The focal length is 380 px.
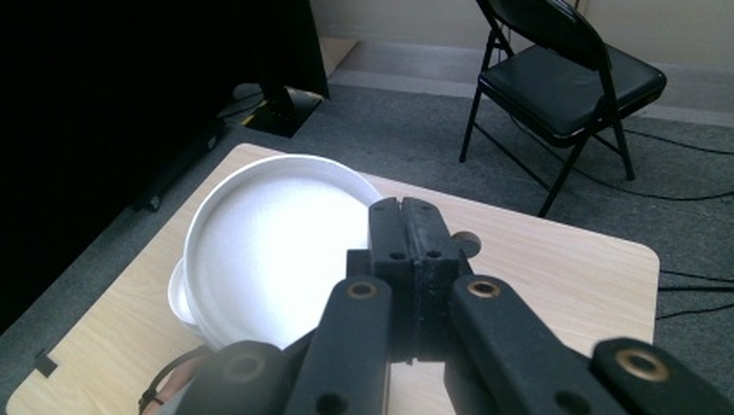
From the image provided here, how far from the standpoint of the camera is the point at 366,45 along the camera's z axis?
223.4cm

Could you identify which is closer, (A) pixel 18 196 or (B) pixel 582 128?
(B) pixel 582 128

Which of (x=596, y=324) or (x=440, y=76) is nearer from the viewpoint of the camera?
(x=596, y=324)

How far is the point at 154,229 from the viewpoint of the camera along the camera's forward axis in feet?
5.429

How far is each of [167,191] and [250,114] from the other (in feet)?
1.954

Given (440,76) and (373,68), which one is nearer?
(440,76)

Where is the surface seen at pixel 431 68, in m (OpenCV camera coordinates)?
(0.340, -0.719, 1.947)

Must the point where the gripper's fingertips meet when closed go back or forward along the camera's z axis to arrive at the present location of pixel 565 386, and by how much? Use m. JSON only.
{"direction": "back", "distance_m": 0.064}

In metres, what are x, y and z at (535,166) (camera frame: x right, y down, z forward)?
(0.667, -0.157, 1.477)

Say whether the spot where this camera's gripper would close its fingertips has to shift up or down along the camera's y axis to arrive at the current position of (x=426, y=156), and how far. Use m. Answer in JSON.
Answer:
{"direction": "up", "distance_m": 0.224}

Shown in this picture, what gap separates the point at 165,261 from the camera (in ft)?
2.247

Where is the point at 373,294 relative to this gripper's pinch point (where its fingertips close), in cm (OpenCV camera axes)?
(-0.8, 1.0, -4.4)

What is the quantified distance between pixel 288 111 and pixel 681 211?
172.2cm

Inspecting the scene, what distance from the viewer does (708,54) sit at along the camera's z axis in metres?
1.287

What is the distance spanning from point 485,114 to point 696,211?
84.5cm

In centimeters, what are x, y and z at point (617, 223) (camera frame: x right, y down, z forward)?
(84.8, 5.8, 126.4)

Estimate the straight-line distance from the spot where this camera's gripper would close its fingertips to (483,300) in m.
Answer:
0.047

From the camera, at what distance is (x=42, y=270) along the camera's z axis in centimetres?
135.0

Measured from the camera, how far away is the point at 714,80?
1.358m

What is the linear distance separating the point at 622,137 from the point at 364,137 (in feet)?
3.387

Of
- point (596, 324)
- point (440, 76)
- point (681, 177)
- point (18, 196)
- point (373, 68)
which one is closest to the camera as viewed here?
point (596, 324)

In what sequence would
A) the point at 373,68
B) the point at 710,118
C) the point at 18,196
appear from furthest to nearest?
1. the point at 373,68
2. the point at 710,118
3. the point at 18,196

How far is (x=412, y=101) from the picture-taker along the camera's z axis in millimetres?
1874

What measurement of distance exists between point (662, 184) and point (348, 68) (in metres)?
1.590

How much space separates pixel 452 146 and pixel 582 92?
0.623 meters

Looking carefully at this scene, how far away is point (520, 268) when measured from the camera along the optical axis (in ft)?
1.781

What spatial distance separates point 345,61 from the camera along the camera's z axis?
220.1 cm
